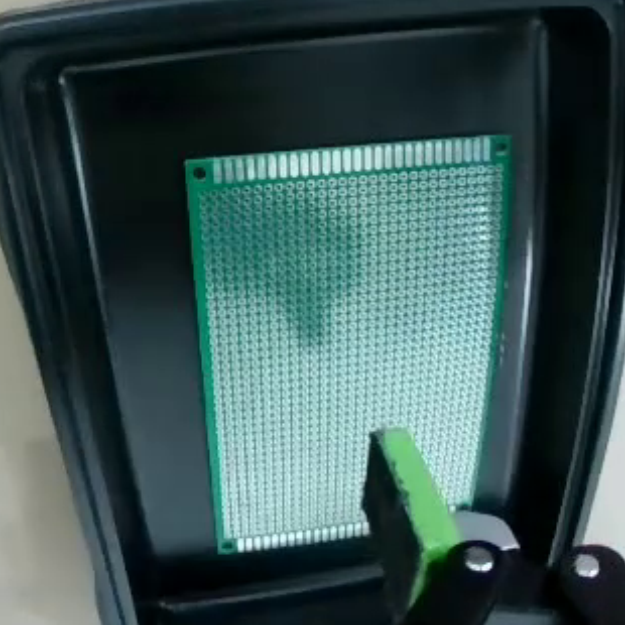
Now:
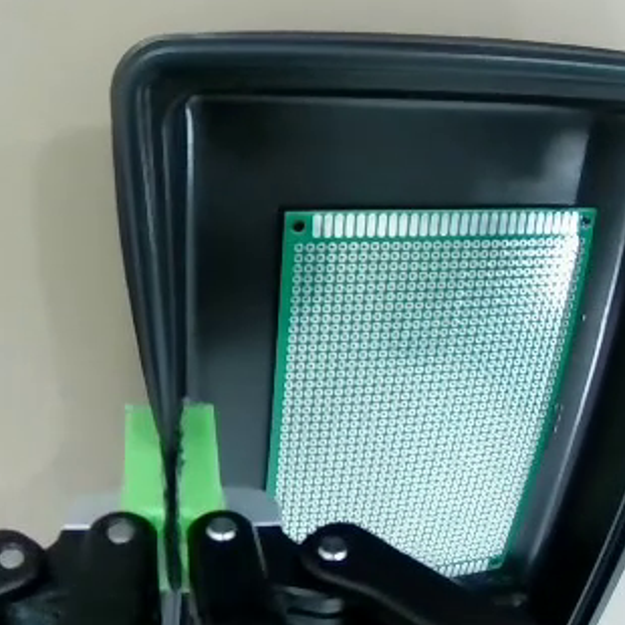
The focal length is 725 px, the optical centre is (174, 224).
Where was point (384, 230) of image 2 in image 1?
[286, 171]
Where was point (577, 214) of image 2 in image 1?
[490, 140]
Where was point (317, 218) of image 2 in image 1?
[217, 165]
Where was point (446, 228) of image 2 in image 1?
[350, 164]
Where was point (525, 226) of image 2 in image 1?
[435, 156]
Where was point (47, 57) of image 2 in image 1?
out of view
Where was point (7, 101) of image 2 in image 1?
out of view
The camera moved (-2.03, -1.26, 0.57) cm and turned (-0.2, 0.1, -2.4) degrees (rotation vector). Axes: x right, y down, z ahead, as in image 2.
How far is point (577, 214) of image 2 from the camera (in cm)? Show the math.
Match in image 1: (490, 140)
Lens distortion: too large to triangulate
Depth by eye ≈ 14.6 cm
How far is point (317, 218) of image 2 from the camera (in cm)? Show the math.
Match in image 1: (217, 165)
Lens distortion: small
Corrected for the turn = (217, 165) rotated by (0.2, -0.1, 2.4) degrees = (218, 164)
Disparity in x = 218 - 317 = -99 px
Pixels from centre = 218 - 174 = 44 px
Depth = (focal length * move right - pixels from centre * move ahead) / disparity = (725 * (-2.03) - 44 * 0.57) / (-99) = (-1471.75 - 25.08) / (-99) = -1496.83 / (-99) = 15.1 cm
